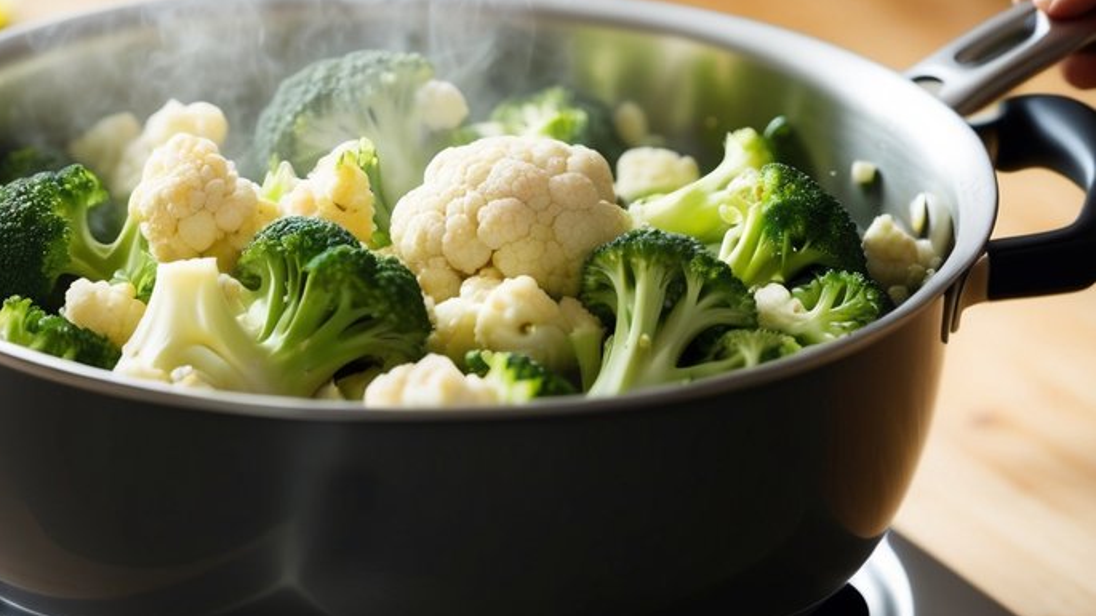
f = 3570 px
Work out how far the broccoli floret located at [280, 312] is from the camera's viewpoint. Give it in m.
about 0.841 meters
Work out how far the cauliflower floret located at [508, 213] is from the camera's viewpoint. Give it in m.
about 0.864 meters
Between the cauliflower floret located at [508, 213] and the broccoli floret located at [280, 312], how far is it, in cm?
about 6.3 centimeters
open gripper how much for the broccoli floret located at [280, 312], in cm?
about 4.0 centimeters
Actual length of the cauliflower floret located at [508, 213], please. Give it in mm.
about 55 millimeters
